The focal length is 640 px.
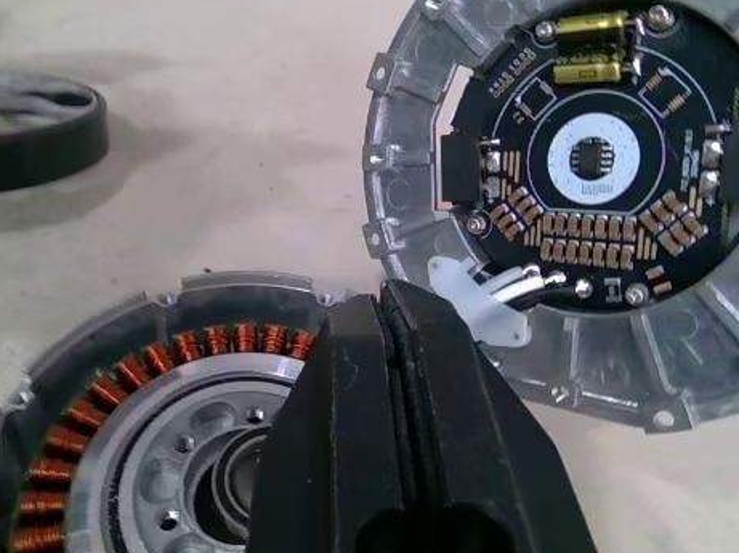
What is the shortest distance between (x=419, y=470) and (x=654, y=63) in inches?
3.07

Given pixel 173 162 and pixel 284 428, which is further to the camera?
pixel 173 162

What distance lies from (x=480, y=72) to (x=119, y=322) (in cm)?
8.7

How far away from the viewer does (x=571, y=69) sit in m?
0.108

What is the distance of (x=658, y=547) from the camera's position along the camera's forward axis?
5.27 inches

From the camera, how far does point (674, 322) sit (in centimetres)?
10.2

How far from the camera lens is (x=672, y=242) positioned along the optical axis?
10.3 cm

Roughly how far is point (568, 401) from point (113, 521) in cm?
8.0

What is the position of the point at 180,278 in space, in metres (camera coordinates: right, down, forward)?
(-0.052, 0.000, 0.170)

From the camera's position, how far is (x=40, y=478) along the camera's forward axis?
10.7 cm

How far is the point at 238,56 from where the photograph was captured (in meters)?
0.259

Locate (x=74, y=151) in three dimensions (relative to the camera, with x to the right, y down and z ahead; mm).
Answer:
(-82, -35, 168)

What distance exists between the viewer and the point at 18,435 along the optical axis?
0.359 ft

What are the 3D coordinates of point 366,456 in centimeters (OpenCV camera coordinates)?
(0.0, 1.7, 6.2)

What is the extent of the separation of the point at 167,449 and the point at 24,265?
3.44 inches

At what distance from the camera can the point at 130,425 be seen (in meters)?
0.114

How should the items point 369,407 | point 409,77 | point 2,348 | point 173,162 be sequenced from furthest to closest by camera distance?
point 173,162 → point 2,348 → point 409,77 → point 369,407

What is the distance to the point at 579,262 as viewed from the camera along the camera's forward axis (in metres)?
0.112

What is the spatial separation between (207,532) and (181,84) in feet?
0.615

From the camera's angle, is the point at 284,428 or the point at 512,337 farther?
the point at 512,337

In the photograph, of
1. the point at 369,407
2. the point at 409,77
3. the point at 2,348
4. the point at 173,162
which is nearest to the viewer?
the point at 369,407

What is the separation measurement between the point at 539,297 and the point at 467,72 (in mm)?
44
